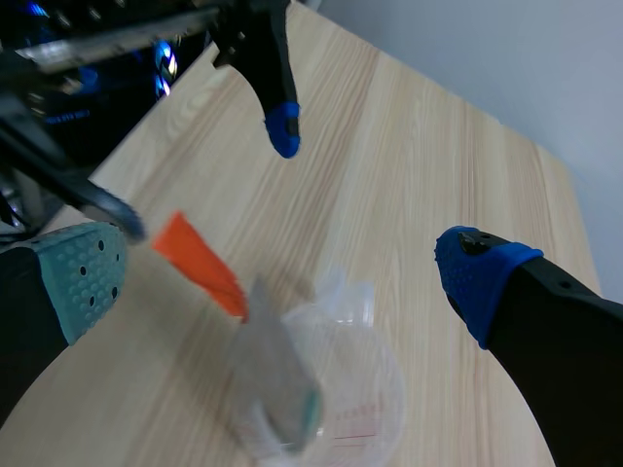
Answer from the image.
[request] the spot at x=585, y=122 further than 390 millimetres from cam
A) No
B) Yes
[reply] B)
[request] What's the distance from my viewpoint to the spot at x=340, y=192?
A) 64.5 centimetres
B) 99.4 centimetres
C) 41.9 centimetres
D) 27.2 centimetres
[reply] C)
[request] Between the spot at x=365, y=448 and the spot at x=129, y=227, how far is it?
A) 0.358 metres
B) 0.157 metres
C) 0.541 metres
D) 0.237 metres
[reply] D)
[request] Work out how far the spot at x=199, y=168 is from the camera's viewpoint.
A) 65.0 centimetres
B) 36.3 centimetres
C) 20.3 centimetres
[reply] B)
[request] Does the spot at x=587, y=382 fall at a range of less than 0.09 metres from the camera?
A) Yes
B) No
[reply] A)
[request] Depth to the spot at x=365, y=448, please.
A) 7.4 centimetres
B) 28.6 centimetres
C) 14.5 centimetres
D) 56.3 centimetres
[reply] B)
